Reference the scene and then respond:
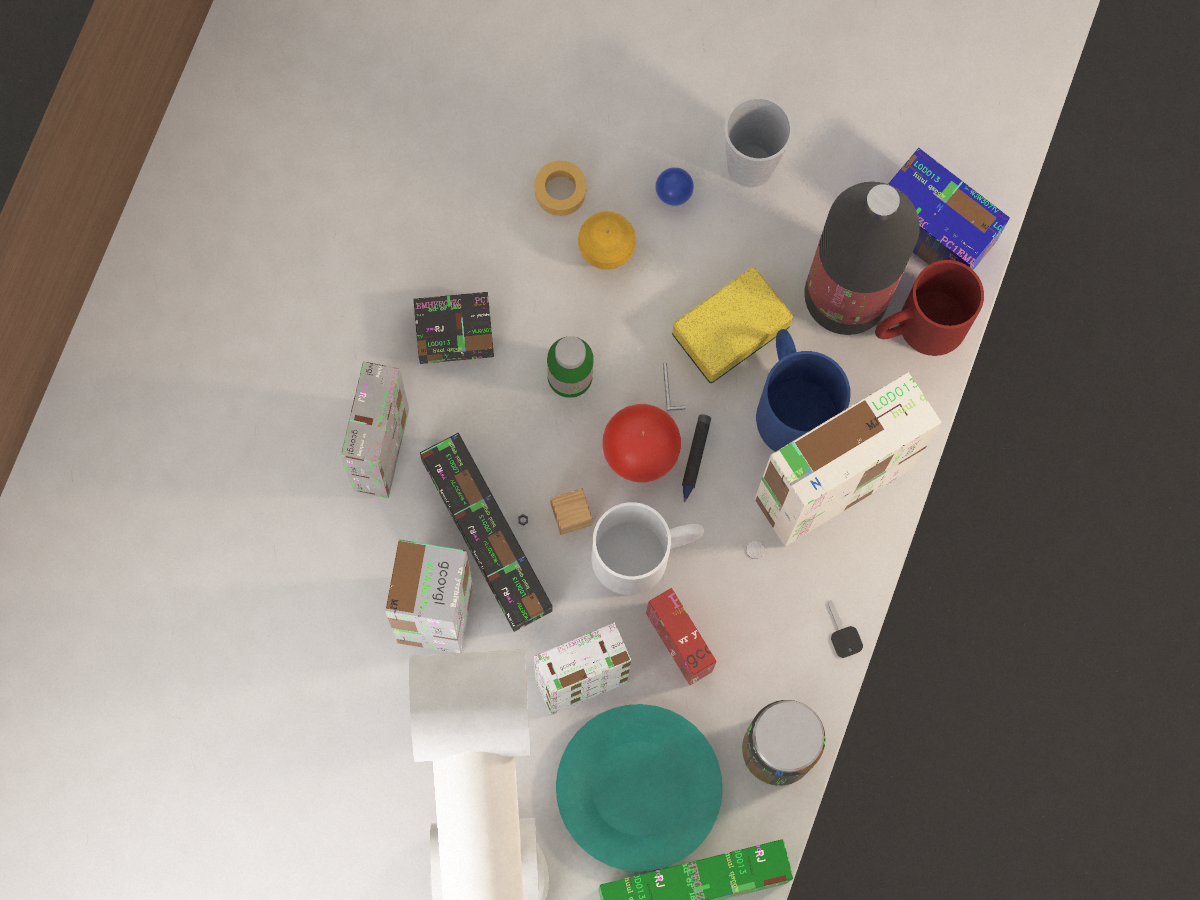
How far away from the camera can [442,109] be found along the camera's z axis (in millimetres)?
2751

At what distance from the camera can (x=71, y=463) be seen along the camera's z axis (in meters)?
2.661

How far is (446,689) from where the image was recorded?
213.1 centimetres

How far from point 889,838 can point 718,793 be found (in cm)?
100.0

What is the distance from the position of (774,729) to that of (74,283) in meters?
0.831

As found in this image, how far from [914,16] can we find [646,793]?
0.869m

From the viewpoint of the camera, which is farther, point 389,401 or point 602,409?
point 602,409

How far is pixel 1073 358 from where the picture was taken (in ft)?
12.069

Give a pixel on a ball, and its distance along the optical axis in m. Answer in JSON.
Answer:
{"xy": [674, 186], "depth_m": 2.695}

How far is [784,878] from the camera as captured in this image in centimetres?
249.2

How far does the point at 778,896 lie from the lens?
2577 mm

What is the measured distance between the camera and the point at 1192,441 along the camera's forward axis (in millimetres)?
3655

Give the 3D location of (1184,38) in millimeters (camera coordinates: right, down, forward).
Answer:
(843, -593, 3786)

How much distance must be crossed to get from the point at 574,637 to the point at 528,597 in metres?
0.069

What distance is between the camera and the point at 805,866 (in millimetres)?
3518

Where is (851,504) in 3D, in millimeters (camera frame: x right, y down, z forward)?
(254, 55, 2650)

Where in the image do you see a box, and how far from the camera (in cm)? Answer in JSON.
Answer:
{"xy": [429, 596], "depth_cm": 243.6}
